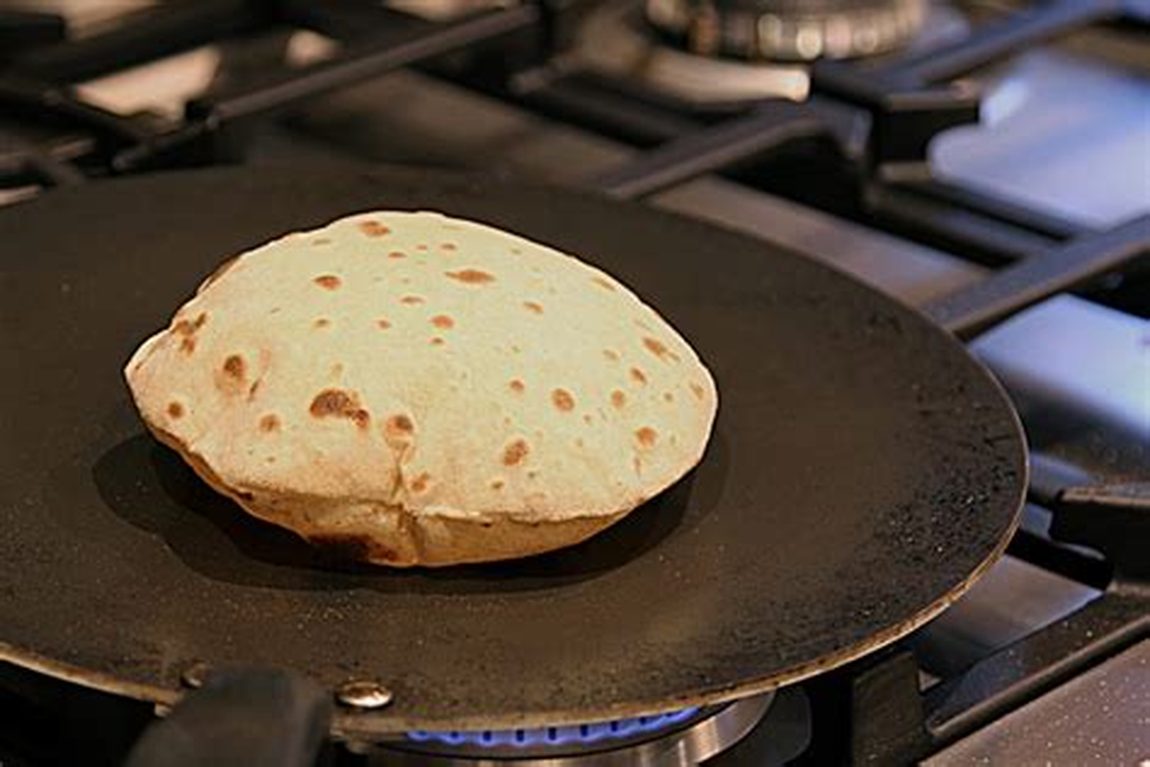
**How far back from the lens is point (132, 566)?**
83.7 centimetres, roughly.

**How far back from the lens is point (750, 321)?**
99.7 centimetres, roughly.

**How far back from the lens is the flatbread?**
85.7 centimetres, roughly.

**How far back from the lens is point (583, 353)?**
88.3 centimetres, roughly.

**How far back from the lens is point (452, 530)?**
84.1 centimetres, roughly.

